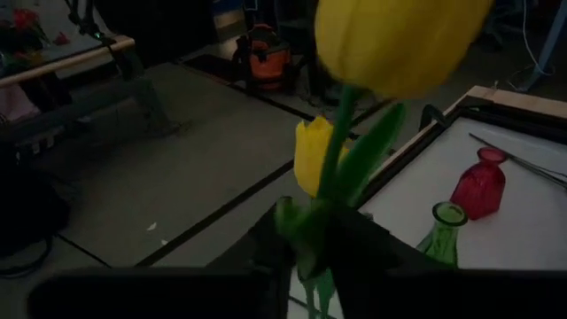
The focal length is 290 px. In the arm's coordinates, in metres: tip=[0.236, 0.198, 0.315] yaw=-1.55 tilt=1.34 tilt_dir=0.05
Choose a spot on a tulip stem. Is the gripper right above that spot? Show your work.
Tulip stem: at (333, 174)
Where the gripper would land: (312, 212)
Gap right in the image ≈ 0.009 m
Gap up in the image ≈ 0.001 m
Image right, in the arm's axes = (cos(yaw), sin(yaw)) = (cos(-1.55), sin(-1.55)) = (0.021, -1.000)
Image up, in the arm's axes = (-sin(yaw), cos(yaw)) = (1.000, 0.021)
Move = gap right × image right + gap up × image up = 0.009 × (0.021, -1.000) + 0.001 × (1.000, 0.021) = (0.001, -0.009) m
New position = tip + move = (0.236, 0.198) + (0.001, -0.009) = (0.237, 0.189) m
Distance to move = √(0.001² + (-0.009)²) = 0.009 m
Lined up (within 0.02 m)? 0.009 < 0.02, so yes
